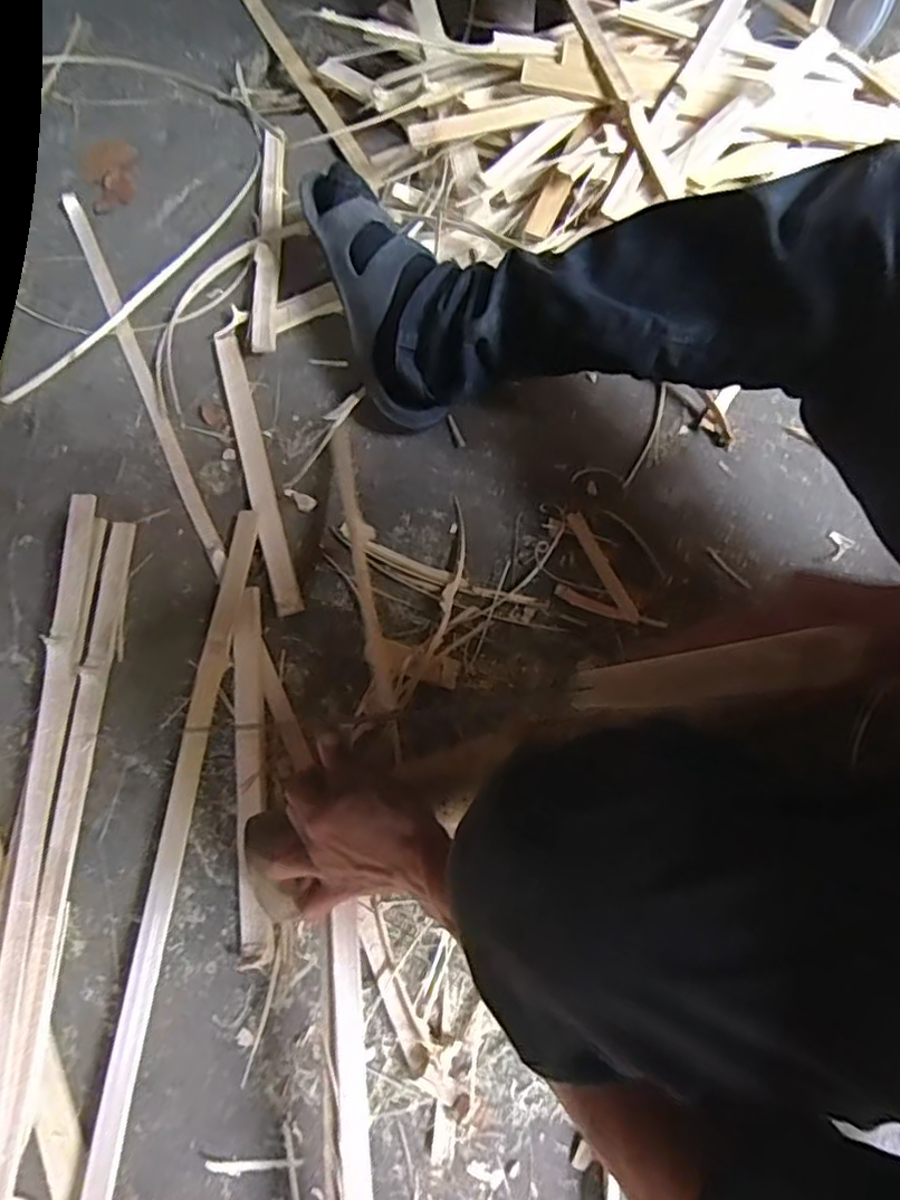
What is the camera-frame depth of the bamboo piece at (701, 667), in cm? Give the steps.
Opposite edges: (571, 695), (865, 651)
Actual span across the line of sight ≈ 14.1 cm
Span in the image = sqrt((865 - 571)^2 + (695 - 651)^2) = 297 px
Focal length ≈ 680 px
Depth = focal length * actual span / span in the image = 680 * 14.1 / 297 = 32.3 cm
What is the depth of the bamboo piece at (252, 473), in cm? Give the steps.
Opposite edges: (221, 329), (290, 614)
Actual span across the line of sight ≈ 27.4 cm
Span in the image = sqrt((290 - 221)^2 + (614 - 329)^2) = 293 px
Depth = focal length * actual span / span in the image = 680 * 27.4 / 293 = 63.6 cm
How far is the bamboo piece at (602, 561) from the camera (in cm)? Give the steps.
Opposite edges: (569, 512), (636, 624)
Actual span across the line of sight ≈ 11.3 cm
Span in the image = sqrt((636 - 569)^2 + (624 - 512)^2) = 131 px
Depth = focal length * actual span / span in the image = 680 * 11.3 / 131 = 58.7 cm
